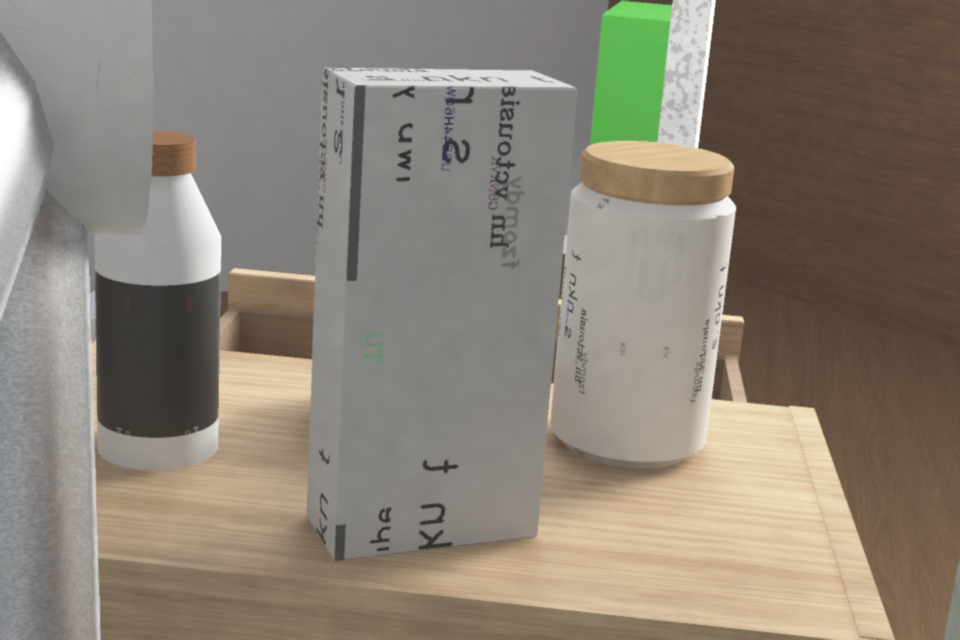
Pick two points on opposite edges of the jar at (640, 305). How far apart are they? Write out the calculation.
Physical size ≈ 14.7 cm
Opposite edges: (623, 466), (659, 143)
Apparent size = √((659 - 623)² + (466 - 143)²) = 325 px
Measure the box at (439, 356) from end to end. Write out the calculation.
Physical size ≈ 18.3 cm
Opposite edges: (433, 548), (450, 69)
Apparent size = √((450 - 433)² + (548 - 69)²) = 479 px
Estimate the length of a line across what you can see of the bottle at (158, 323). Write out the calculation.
Physical size ≈ 14.2 cm
Opposite edges: (158, 131), (158, 469)
Apparent size = 469 - 131 = 338 px
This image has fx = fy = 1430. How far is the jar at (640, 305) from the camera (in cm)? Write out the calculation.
Distance = focal length × physical size / apparent size = 1430 × 14.7 / 325 = 64.7 cm
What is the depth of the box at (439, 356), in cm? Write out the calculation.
Distance = focal length × physical size / apparent size = 1430 × 18.3 / 479 = 54.6 cm
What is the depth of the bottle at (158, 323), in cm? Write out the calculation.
Distance = focal length × physical size / apparent size = 1430 × 14.2 / 338 = 60.1 cm
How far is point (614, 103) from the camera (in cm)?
214.3
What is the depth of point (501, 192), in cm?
51.7
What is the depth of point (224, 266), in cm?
450.7
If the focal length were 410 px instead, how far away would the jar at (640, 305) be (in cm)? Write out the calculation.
Distance = focal length × physical size / apparent size = 410 × 14.7 / 325 = 18.5 cm
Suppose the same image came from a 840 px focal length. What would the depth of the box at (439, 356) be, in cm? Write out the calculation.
Distance = focal length × physical size / apparent size = 840 × 18.3 / 479 = 32.1 cm
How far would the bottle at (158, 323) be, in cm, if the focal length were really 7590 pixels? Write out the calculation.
Distance = focal length × physical size / apparent size = 7590 × 14.2 / 338 = 318.9 cm
